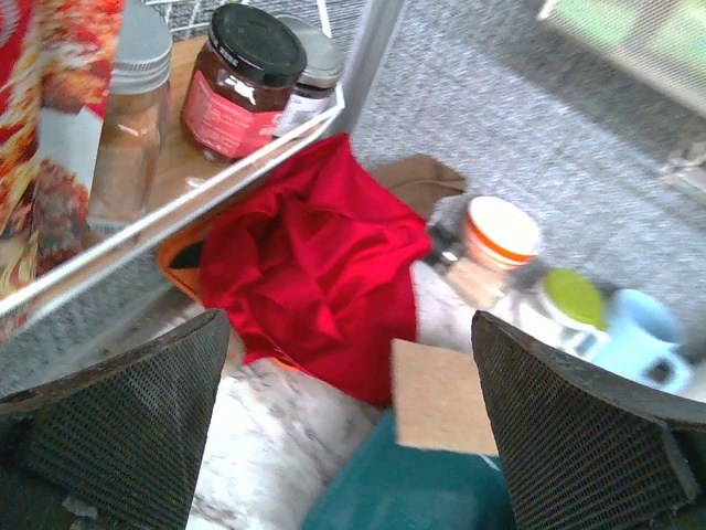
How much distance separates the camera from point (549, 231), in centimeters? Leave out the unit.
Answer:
64.8
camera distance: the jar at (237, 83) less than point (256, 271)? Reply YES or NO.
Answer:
YES
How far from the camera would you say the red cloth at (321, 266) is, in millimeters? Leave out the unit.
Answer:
456
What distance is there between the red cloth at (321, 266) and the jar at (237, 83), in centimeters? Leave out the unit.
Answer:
24.1
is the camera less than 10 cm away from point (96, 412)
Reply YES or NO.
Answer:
YES
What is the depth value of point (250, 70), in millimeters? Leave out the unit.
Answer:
235
